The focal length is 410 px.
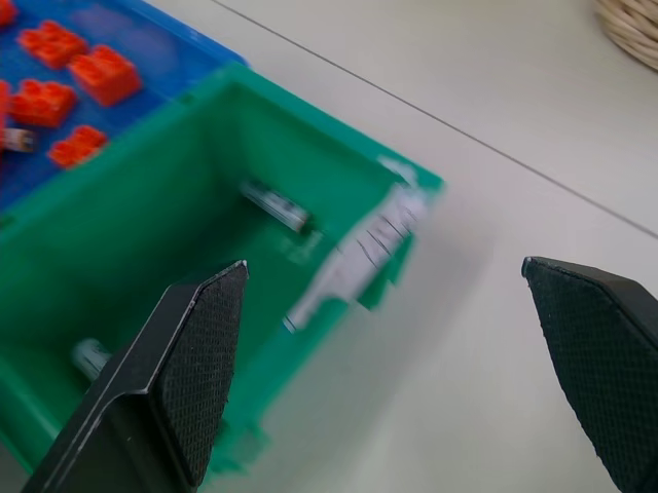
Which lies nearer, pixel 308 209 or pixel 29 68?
pixel 308 209

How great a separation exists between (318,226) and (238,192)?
0.173 feet

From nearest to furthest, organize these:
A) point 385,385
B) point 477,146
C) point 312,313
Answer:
point 312,313 < point 385,385 < point 477,146

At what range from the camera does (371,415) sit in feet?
0.62

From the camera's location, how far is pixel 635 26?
290mm

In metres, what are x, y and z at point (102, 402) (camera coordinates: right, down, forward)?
(-0.030, 0.021, 0.055)

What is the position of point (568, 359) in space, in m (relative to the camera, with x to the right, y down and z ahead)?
(0.051, 0.024, 0.083)

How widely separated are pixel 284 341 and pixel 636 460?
0.336ft

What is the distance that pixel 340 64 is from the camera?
0.33 metres

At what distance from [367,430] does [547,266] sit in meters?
0.13

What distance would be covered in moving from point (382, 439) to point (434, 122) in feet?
0.71

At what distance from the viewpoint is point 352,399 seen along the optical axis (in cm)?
19.1

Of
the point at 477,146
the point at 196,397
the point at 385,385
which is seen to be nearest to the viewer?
the point at 196,397

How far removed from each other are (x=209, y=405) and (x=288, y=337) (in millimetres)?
73

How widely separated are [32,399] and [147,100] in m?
0.21

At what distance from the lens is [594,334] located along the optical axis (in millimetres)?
74

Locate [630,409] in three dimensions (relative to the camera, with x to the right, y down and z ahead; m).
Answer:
(0.050, 0.027, 0.065)

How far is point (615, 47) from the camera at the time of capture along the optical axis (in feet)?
1.10

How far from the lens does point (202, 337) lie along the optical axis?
0.235ft

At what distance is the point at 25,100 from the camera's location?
10.42 inches

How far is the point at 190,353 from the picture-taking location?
0.220 ft

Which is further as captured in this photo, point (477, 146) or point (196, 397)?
point (477, 146)

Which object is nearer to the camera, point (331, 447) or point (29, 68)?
point (331, 447)
